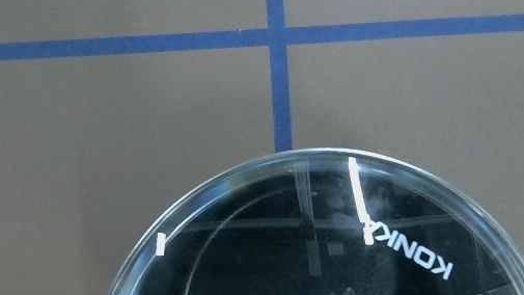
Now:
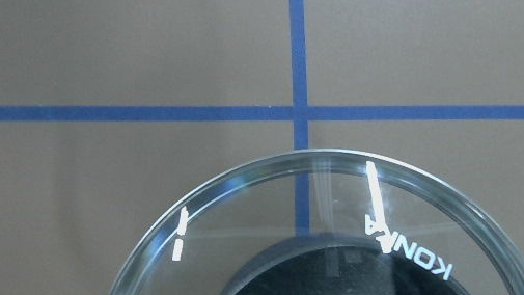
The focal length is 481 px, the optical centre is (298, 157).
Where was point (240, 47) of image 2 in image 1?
out of view
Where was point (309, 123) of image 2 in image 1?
[288, 47]
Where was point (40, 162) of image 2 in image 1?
out of view
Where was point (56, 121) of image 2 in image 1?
out of view
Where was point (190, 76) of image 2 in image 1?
[145, 0]
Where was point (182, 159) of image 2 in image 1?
[139, 97]
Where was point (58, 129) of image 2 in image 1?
out of view
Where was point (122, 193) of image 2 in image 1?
[72, 140]
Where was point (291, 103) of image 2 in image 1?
[265, 25]
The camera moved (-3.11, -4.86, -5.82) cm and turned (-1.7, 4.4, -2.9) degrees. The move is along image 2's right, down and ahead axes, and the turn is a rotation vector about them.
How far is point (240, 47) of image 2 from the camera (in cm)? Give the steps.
Match in image 1: out of view, so can't triangulate
Depth ≈ 33.1 cm
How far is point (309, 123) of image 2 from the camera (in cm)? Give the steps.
Match in image 1: (288, 47)
Lens distortion: small
With the camera's turn undone = (288, 47) rotated by (1.7, -4.4, 2.9) degrees = (257, 30)
Disparity in y = 30 - 123 = -93 px
Pixels from centre = 30 - 157 = -127 px
Depth = (focal length × move down - pixels from centre × move ahead) / disparity = (481 × (-4.86) - (-127) × (-5.82)) / (-93) = (-2337.66 - 739.14) / (-93) = -3076.8 / (-93) = 33.1 cm
